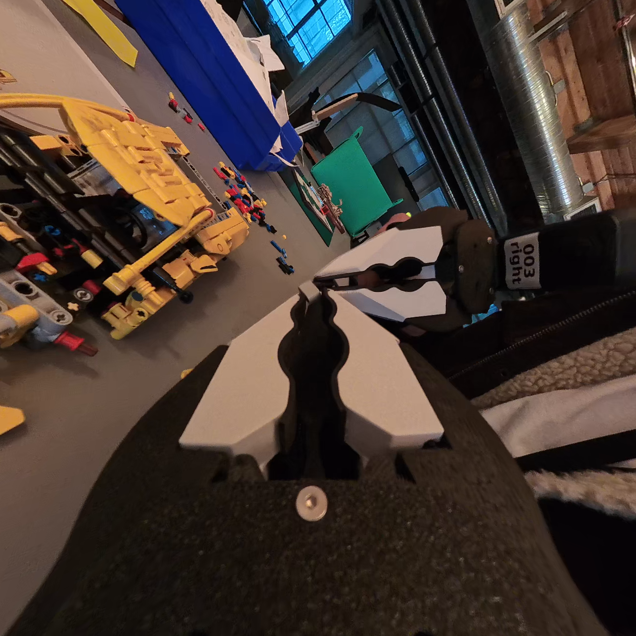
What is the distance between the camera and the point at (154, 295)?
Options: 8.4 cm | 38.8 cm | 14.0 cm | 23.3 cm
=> 14.0 cm
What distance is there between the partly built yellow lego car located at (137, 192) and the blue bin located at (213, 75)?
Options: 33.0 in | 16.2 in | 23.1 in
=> 16.2 in
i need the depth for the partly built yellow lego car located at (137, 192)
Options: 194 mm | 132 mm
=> 132 mm
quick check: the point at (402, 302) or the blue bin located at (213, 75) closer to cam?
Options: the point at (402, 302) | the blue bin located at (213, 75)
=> the point at (402, 302)
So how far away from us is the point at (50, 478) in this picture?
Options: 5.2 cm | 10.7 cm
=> 10.7 cm
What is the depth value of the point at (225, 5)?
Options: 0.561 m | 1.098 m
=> 1.098 m
